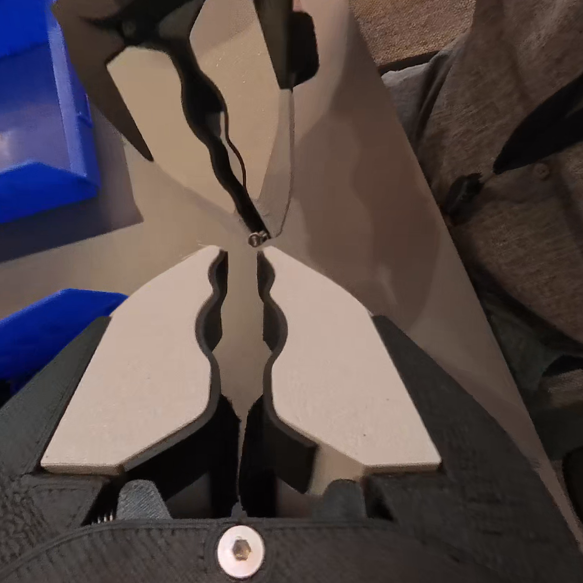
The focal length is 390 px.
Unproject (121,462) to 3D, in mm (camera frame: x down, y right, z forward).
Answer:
(27, -28, 61)

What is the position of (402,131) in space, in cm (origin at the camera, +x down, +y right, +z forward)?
(-14.3, 9.4, 36.1)

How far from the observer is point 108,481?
0.060m

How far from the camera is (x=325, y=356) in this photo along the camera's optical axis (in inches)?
3.34

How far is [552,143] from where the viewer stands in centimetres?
25.8

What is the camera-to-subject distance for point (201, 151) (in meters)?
0.149

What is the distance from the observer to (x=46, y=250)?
1.181 ft

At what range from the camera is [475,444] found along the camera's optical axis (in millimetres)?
71

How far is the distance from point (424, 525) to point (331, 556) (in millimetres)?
16

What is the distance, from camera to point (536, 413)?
1039 mm

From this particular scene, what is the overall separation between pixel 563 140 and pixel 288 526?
11.07 inches

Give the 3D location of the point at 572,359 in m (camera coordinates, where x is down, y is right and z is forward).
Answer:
(0.077, 0.319, 0.504)

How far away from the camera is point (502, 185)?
1.096 ft

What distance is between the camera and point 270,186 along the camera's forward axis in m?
0.151
